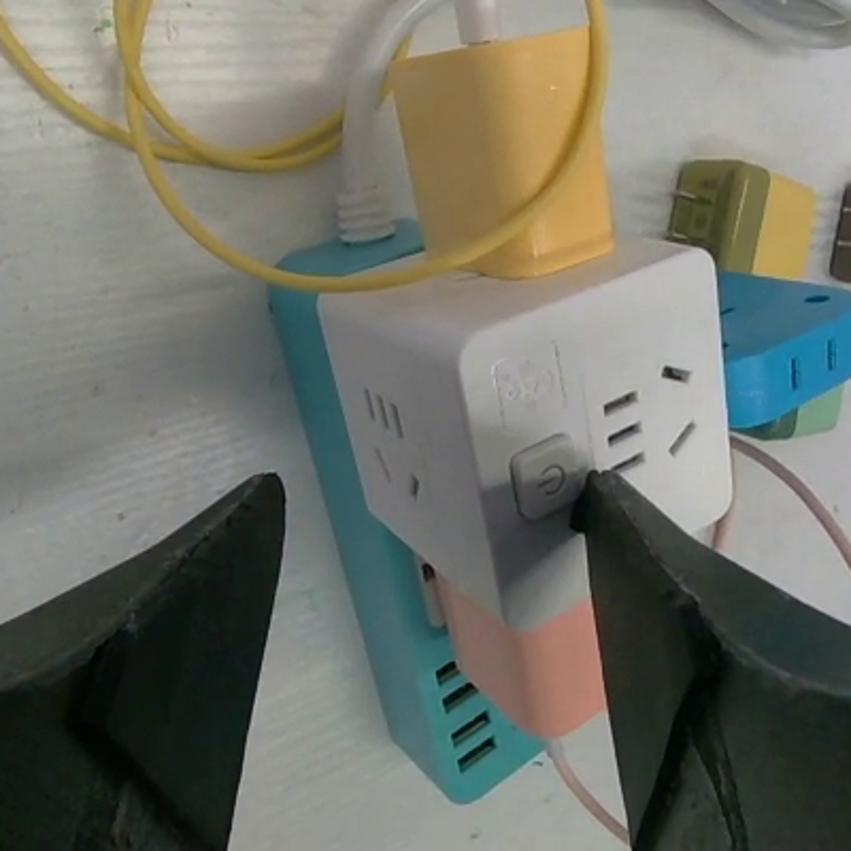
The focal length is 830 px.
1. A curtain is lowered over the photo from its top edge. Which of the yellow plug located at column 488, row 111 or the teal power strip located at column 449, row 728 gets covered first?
the yellow plug
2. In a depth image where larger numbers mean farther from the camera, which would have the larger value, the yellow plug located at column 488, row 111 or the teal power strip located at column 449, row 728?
the teal power strip
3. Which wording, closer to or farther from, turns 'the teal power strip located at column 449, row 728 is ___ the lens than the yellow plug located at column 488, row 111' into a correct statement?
farther from
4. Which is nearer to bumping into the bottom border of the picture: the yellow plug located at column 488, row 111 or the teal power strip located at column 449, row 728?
the teal power strip
